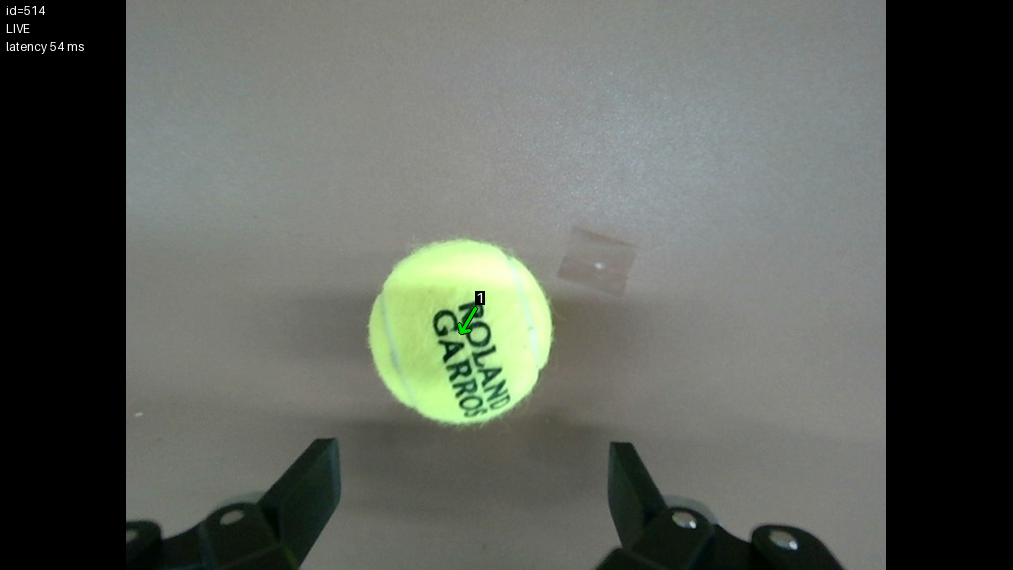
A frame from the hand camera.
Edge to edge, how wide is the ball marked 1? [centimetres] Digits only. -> 6.1
